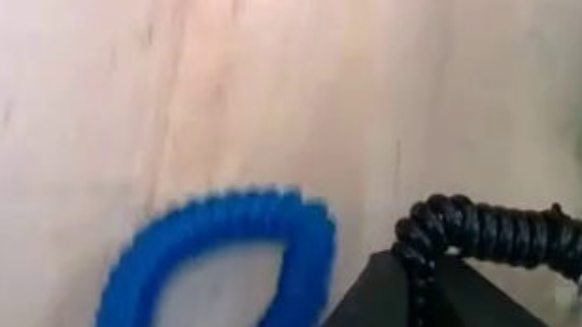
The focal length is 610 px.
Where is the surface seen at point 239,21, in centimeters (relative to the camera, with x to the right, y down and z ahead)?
(-1.2, -3.4, 15.3)

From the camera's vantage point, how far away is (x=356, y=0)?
0.514 ft

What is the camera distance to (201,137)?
142 mm

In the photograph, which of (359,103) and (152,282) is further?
(359,103)

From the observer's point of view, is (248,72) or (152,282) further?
(248,72)

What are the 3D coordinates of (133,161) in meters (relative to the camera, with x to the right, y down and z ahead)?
(-0.034, 0.000, 0.140)

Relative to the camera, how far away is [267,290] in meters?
0.129

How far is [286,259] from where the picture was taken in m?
0.126

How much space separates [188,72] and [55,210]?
0.042 meters

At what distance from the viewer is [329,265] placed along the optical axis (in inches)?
4.98

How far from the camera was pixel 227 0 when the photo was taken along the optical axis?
155 mm

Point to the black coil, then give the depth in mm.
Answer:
(420, 258), 99 mm

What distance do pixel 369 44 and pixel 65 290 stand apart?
0.088m

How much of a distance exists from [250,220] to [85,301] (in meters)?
0.037

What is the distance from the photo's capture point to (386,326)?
0.075 metres

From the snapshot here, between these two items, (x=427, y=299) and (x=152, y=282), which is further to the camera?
(x=152, y=282)

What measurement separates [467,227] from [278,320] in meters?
0.042

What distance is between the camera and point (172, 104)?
14.5cm
